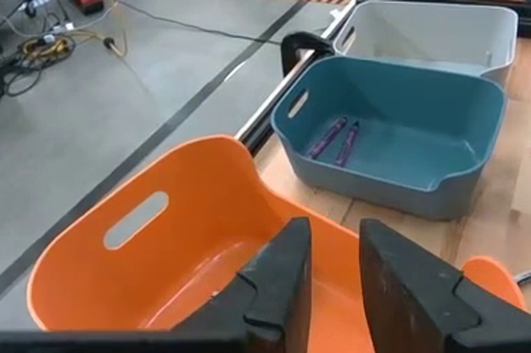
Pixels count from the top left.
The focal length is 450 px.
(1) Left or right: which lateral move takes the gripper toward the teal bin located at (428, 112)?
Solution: right
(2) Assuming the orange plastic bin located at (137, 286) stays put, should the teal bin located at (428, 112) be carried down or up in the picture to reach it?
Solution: down
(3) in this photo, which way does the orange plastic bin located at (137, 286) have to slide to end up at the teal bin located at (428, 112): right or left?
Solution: right
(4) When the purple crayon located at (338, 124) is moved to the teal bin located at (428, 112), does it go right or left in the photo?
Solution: right
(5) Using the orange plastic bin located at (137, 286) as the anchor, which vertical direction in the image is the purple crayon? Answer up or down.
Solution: up
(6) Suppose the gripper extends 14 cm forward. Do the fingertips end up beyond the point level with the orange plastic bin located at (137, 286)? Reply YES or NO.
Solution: NO
